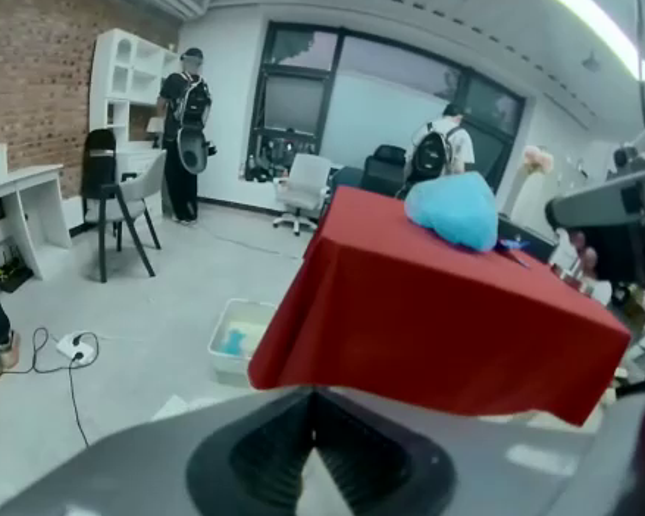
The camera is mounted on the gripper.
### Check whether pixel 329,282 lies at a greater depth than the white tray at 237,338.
no

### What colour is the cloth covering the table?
The cloth is red.

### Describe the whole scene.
This is an indoor room with a pale floor, a brick wall on the left and large dark-framed windows at the back. A cloth-covered table with a bag-like object on top stands in the foreground, and a plastic tub sits on the floor beside it. Two people wearing backpacks stand further back, near some chairs and white shelving.

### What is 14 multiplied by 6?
84

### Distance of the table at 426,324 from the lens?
about 27 centimeters

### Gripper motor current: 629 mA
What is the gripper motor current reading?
629 mA

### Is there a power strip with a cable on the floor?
Yes, on the left.

